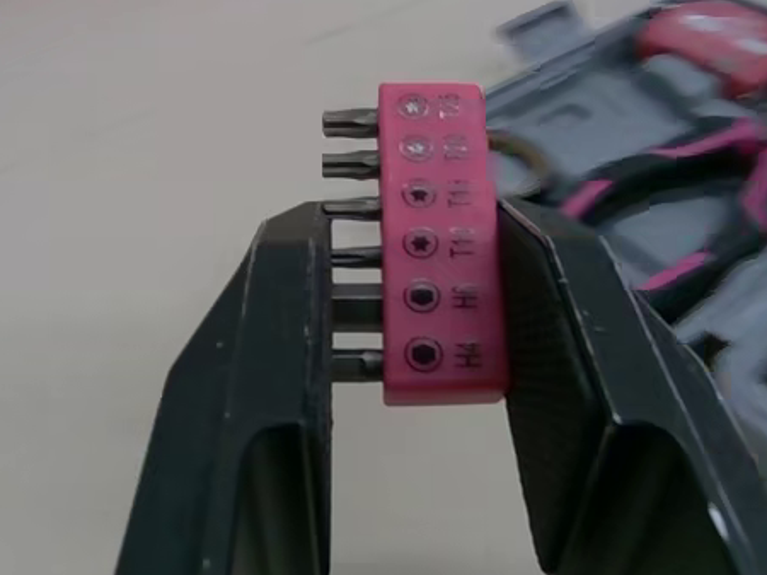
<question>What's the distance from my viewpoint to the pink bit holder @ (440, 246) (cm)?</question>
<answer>8.6</answer>
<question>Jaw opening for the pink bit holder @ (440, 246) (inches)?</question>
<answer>0.6</answer>
